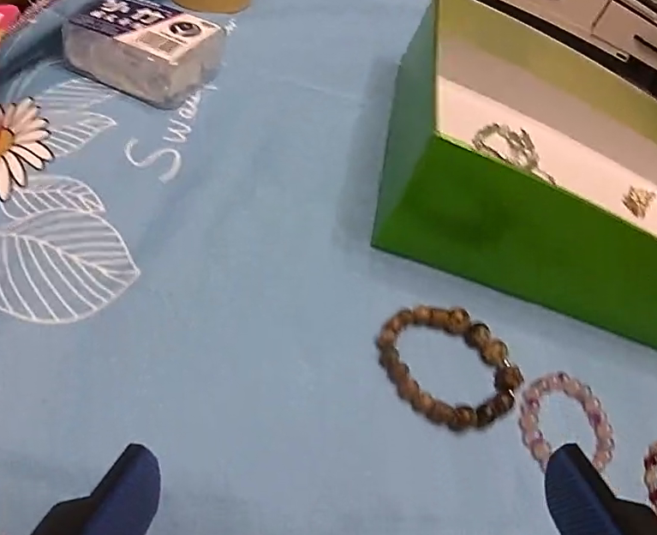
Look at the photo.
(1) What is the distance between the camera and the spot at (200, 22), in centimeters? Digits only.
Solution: 28.4
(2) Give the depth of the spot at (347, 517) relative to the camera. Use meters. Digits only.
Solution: 0.173
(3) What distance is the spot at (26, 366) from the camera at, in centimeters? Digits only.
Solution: 16.9
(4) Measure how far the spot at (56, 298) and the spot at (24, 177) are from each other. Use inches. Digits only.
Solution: 2.8
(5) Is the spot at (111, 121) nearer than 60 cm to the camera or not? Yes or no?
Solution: yes
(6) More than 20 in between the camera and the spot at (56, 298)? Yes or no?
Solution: no
